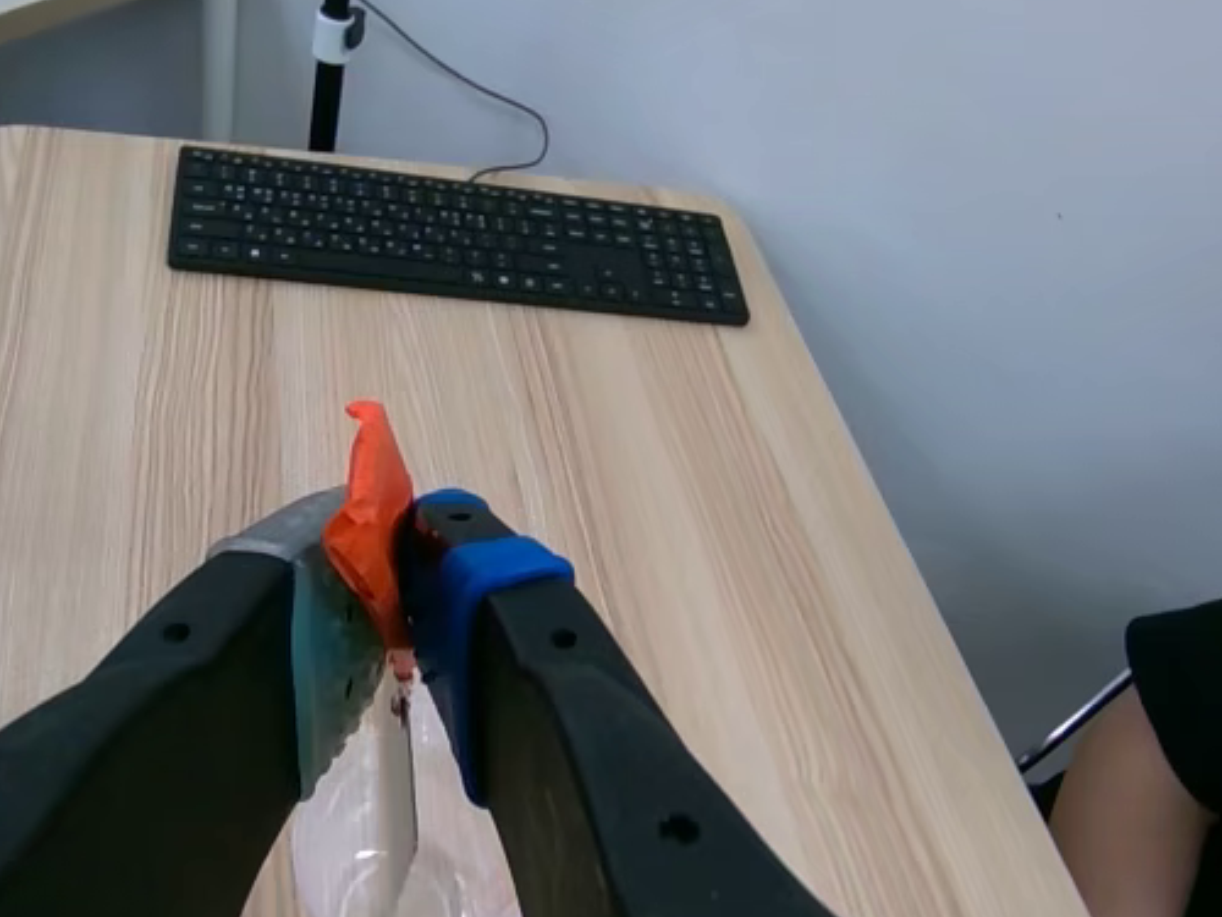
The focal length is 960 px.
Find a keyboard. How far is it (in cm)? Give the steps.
Position in the image: (453, 233)
Edges: (172, 205), (736, 263)
Size in pixels = √((736 − 172)² + (263 − 205)²) = 567 px
True size ≈ 41.6 cm
Depth = focal length × true size / size in pixels = 960 × 41.6 / 567 = 70.4 cm
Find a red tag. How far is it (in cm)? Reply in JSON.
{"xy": [367, 478], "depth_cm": 11.5}
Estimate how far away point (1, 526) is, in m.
0.482
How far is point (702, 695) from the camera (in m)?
0.516
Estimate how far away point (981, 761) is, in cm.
53.0
